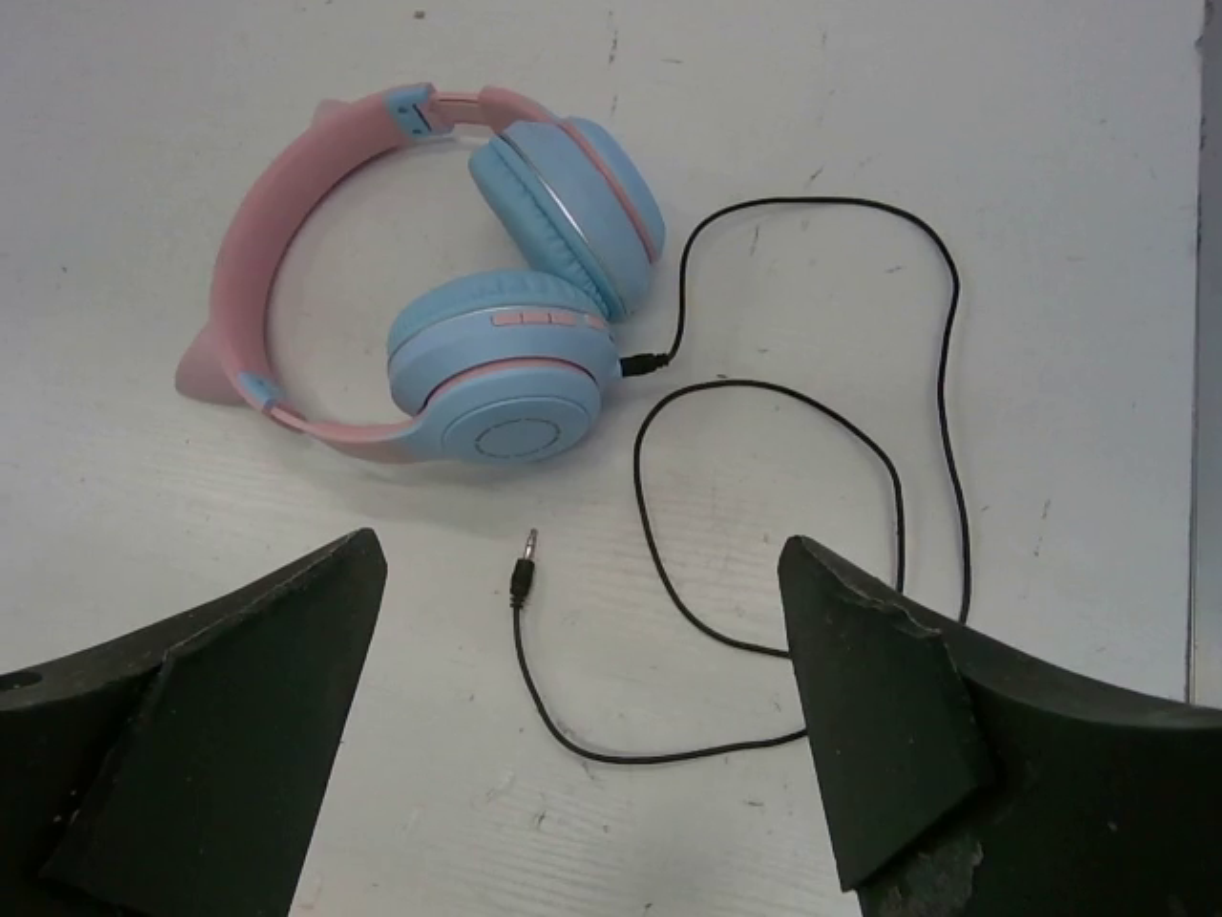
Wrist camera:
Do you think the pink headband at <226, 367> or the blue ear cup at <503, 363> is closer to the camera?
blue ear cup
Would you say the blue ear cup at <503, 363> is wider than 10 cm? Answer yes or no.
No
